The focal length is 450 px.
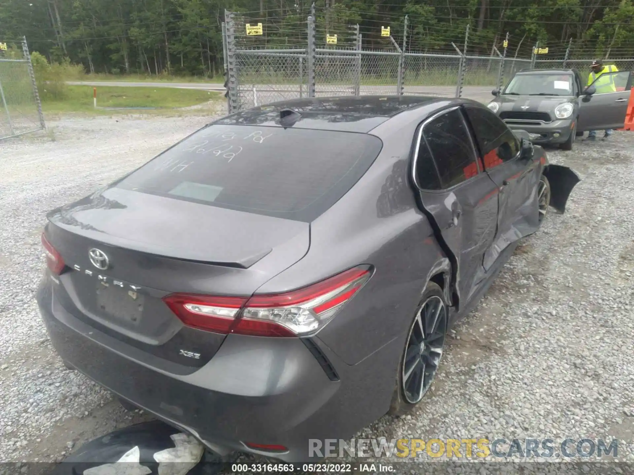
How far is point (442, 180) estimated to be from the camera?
2.62 meters

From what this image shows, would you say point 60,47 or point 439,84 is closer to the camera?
point 439,84

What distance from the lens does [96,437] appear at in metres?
2.30

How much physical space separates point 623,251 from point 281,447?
4511 mm

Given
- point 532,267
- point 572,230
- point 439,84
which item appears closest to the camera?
point 532,267

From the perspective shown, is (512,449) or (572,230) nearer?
(512,449)

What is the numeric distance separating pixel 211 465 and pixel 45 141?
12.0 m

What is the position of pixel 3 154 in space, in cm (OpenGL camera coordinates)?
(-681, 180, -970)

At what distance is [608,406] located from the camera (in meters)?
2.57

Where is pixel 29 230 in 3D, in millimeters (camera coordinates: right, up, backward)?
(-3343, 86, -5184)

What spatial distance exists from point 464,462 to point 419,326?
0.69m

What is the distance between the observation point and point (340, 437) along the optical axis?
1.86m

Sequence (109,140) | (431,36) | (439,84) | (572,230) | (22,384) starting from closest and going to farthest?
(22,384) → (572,230) → (109,140) → (439,84) → (431,36)

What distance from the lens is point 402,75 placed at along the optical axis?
439 inches

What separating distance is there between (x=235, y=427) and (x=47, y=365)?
1869 millimetres

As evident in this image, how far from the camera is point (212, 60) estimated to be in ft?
172

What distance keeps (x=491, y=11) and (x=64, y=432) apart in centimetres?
5093

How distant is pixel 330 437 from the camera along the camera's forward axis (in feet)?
5.95

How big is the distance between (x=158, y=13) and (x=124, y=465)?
202 ft

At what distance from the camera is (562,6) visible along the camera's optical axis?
38.2 meters

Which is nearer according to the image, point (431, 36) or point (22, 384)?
point (22, 384)

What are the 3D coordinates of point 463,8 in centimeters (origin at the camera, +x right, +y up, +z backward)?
(1353, 2116, -4112)

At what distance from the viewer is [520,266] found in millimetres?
4359
